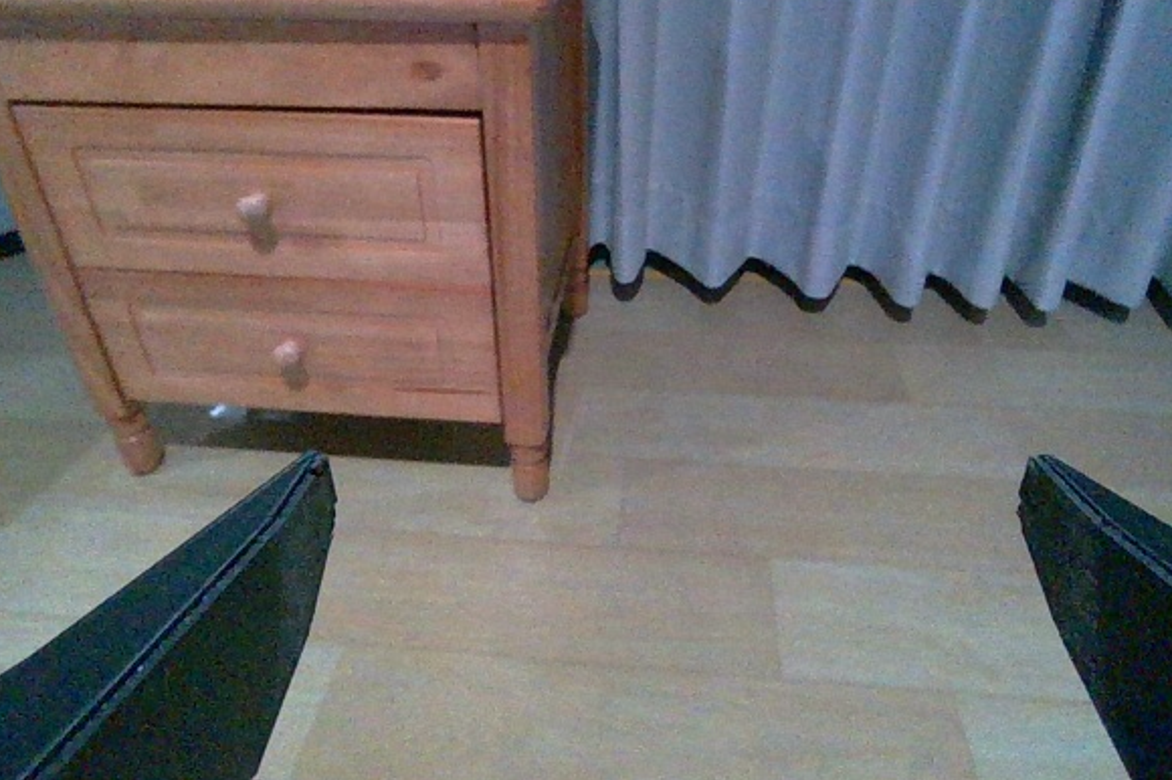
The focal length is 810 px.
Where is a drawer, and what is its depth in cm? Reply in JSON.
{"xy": [209, 190], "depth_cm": 63.5}
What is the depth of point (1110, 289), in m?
1.04
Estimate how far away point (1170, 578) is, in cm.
7.7
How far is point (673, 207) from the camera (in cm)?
106.6
